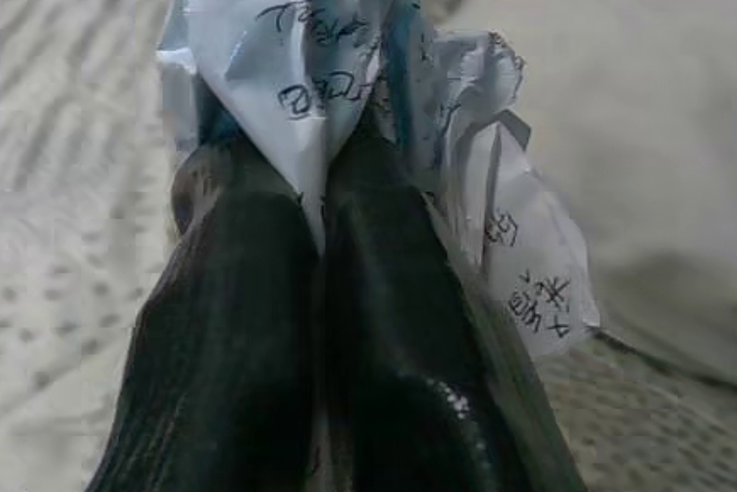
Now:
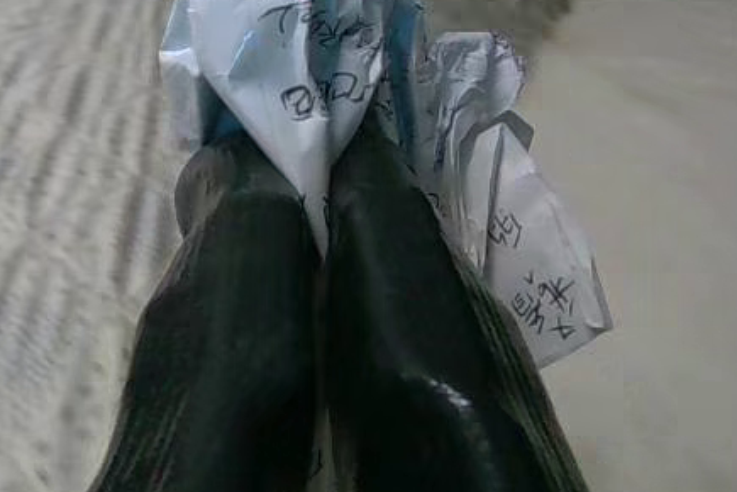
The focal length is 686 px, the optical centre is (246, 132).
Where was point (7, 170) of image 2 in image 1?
[42, 49]
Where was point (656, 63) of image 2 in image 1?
out of view
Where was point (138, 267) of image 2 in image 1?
hidden
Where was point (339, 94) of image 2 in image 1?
moved
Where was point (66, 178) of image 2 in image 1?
[107, 50]
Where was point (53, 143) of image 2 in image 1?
[91, 26]
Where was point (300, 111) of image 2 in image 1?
moved
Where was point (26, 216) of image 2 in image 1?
[66, 76]
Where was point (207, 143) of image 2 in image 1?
on the gripper
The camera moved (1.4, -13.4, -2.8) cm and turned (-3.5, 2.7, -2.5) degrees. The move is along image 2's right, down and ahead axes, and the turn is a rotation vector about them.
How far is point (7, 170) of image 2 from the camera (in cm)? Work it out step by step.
In image 1: (42, 49)
Lens distortion: small
Without the rotation = (42, 49) rotated by (3.5, -2.7, 2.5) degrees = (9, -5)
Shift in y = -5 − 170 = -175 px
Pixels from centre = -5 − 132 = -137 px
Depth = (focal length × move down − pixels from centre × move ahead) / shift = (686 × (-13.4) − (-137) × (-2.8)) / (-175) = (-9192.4 − 383.6) / (-175) = -9576 / (-175) = 54.7 cm
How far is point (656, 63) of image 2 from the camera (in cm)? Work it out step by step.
In image 1: out of view, so can't triangulate
Depth by eye ≈ 40.9 cm
